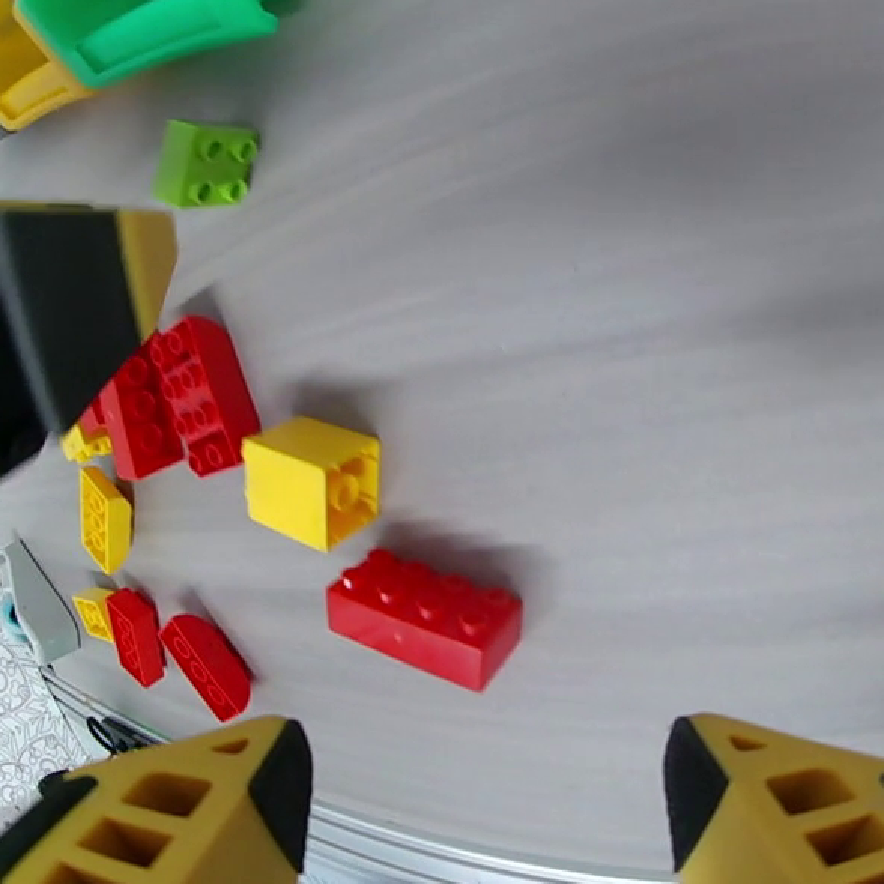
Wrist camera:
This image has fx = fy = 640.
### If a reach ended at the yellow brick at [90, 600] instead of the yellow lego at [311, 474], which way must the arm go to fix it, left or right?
right

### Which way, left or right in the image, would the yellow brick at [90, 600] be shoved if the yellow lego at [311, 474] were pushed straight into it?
left

